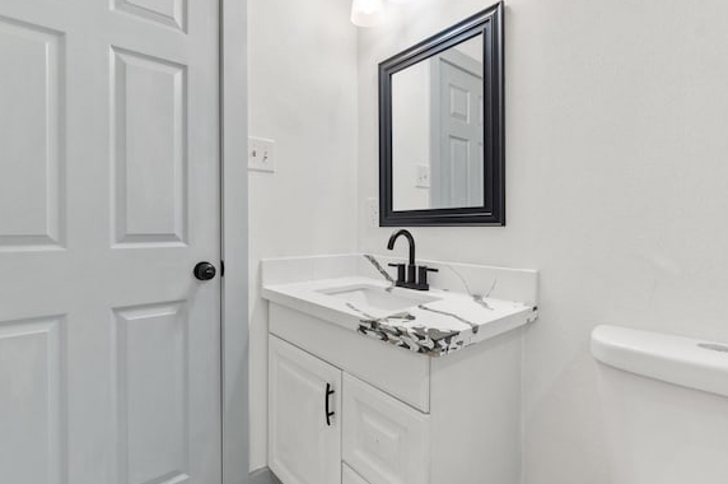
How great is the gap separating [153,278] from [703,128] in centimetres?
141

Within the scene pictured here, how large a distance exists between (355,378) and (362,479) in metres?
0.25

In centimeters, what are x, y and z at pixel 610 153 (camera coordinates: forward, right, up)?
(94, 60, 22)

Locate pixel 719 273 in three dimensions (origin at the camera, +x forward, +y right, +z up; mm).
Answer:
(807, 734, -64)

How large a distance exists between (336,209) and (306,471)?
0.94 meters

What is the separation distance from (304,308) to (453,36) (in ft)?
3.32

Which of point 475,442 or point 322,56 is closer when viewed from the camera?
point 475,442

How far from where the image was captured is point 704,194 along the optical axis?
2.68 feet

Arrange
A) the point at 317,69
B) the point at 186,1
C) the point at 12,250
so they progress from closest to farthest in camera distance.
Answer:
1. the point at 12,250
2. the point at 186,1
3. the point at 317,69

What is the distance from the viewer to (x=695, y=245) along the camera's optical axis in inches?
32.8

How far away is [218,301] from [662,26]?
4.55 feet

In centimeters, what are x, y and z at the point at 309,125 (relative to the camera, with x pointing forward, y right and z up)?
(146, -22, 46)

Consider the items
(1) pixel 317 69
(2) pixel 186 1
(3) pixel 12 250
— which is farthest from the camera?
(1) pixel 317 69

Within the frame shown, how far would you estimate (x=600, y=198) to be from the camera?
96 centimetres

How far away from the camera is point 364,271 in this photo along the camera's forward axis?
1.59m

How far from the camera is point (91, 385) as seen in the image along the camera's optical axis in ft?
3.28

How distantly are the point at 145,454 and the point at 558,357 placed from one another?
122cm

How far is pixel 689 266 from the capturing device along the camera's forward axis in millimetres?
843

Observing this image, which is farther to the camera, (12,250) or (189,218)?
(189,218)

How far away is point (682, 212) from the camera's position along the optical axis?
0.84 m

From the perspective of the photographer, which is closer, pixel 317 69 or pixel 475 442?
pixel 475 442

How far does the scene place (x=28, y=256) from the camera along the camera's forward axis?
898 millimetres

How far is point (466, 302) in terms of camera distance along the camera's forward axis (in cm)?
111
